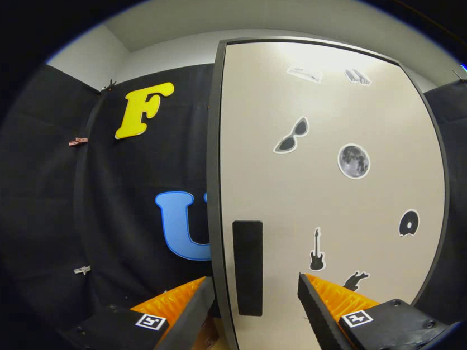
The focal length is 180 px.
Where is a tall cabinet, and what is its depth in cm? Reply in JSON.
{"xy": [334, 204], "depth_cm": 20.1}
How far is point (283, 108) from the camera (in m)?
0.20
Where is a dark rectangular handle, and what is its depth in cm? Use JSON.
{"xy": [248, 268], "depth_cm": 20.7}
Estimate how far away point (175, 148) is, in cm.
63.2
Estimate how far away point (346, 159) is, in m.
0.20
